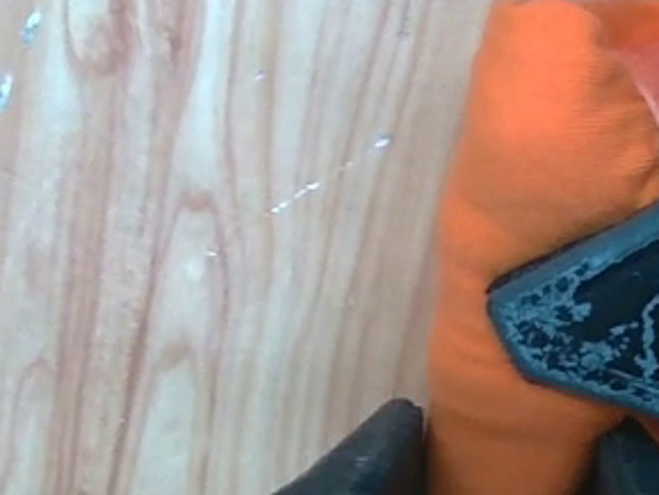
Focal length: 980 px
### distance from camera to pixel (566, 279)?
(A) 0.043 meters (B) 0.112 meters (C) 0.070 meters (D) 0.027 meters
B

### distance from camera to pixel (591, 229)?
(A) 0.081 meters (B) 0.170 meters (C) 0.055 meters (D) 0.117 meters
D

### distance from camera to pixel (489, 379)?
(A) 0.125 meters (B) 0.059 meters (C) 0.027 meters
A

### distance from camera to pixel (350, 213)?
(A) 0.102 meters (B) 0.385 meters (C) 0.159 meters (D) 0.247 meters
C

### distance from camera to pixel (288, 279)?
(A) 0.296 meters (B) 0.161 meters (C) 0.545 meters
B

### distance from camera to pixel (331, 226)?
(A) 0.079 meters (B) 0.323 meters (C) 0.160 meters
C

